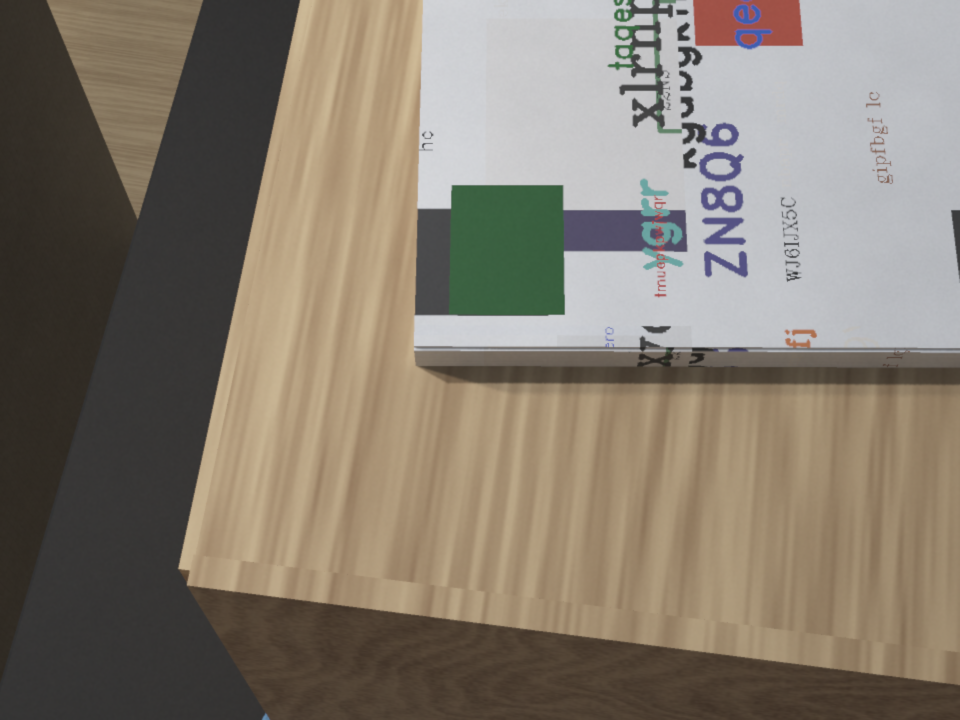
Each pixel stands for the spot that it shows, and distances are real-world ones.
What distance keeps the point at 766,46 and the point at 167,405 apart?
0.480 metres

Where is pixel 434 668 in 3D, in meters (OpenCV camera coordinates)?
(-0.014, 0.098, 0.527)

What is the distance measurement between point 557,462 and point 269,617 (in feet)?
0.320

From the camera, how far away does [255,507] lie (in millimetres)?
483

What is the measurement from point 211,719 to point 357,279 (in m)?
0.402

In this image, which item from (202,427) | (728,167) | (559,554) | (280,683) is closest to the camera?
(559,554)

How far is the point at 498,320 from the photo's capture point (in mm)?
493

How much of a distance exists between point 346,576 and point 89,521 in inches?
17.57

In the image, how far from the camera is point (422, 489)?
0.485 metres

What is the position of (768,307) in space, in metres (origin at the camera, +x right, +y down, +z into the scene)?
(0.086, -0.016, 0.494)

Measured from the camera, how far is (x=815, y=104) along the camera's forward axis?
522 millimetres

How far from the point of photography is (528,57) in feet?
1.739

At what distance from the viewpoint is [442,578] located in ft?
1.555

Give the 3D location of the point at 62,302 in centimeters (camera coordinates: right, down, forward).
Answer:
(-40.2, -5.5, 160.0)

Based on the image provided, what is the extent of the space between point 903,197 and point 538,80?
11.9 centimetres

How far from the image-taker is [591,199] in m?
0.509

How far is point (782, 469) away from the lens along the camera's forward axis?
19.14 inches

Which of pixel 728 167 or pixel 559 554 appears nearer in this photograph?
pixel 559 554

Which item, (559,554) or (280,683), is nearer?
(559,554)

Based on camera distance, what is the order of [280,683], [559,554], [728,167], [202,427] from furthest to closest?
[202,427] > [280,683] > [728,167] > [559,554]

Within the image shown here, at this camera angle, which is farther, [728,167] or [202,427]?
[202,427]

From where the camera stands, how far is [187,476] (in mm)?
896

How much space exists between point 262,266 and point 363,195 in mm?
39
